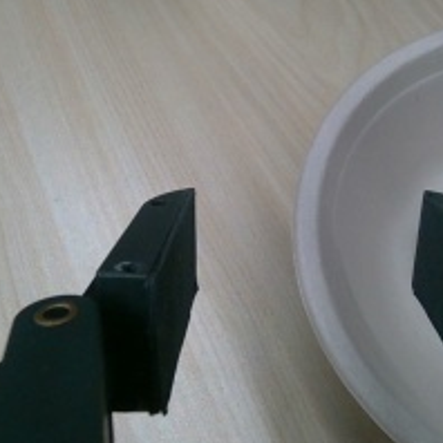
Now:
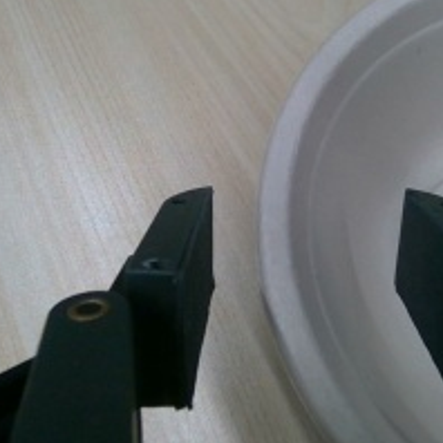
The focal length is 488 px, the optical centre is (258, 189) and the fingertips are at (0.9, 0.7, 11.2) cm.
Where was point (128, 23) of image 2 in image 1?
[178, 76]
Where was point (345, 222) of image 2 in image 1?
[362, 235]
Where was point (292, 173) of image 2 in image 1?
[320, 193]
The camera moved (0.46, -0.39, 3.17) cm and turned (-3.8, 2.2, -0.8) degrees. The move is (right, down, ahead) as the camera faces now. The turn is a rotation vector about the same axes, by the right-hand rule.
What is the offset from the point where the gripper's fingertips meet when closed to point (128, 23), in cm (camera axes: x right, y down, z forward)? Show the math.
Same point in image 1: (178, 76)
Lens distortion: small
Without the rotation = (178, 76) rotated by (3.8, -2.2, 0.8) degrees = (159, 39)
Disparity in x = 159 − 128 = 31 px
Pixels from centre = 159 − 258 = -99 px
Depth = (focal length × move right − pixels from centre × move ahead) / disparity = (488 × 0.46 − (-99) × 3.17) / 31 = (224.48 − (-313.83)) / 31 = 538.31 / 31 = 17.4 cm
Right of the camera = (x − centre x) × depth / focal length = (128 − 258) × 17.4 / 488 = -4.6 cm
Down from the camera = (y − centre y) × depth / focal length = (23 − 189) × 17.4 / 488 = -5.9 cm
Offset = (right, down, depth) − fingertips = (-4.6, -5.9, 17.4) − (0.9, 0.7, 11.2) = (-5.5, -6.6, 6.2) cm
Is that point where the fingertips would close? no
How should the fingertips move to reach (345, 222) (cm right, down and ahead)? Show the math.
Same point in image 1: (362, 235)
Lens distortion: small
Without the rotation = (362, 235) rotated by (3.8, -2.2, 0.8) degrees = (342, 204)
Disparity in y = 204 − 222 = -18 px
Pixels from centre = 204 − 189 = 15 px
Depth = (focal length × move down − pixels from centre × move ahead) / disparity = (488 × (-0.39) − 15 × 3.17) / (-18) = (-190.32 − 47.55) / (-18) = -237.87 / (-18) = 13.2 cm
Right of the camera = (x − centre x) × depth / focal length = (345 − 258) × 13.2 / 488 = 2.4 cm
Down from the camera = (y − centre y) × depth / focal length = (222 − 189) × 13.2 / 488 = 0.9 cm
Offset = (right, down, depth) − fingertips = (2.4, 0.9, 13.2) − (0.9, 0.7, 11.2) = (1.5, 0.2, 2.0) cm
Is that point where the fingertips would close? no
